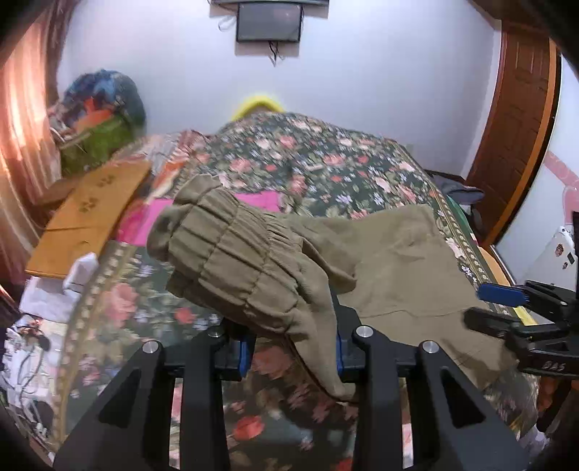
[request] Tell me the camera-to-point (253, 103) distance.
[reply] 1309 millimeters
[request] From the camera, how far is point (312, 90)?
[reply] 1301 millimeters
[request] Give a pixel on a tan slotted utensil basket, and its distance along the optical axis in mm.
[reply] not in view
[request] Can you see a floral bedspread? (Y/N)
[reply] Y
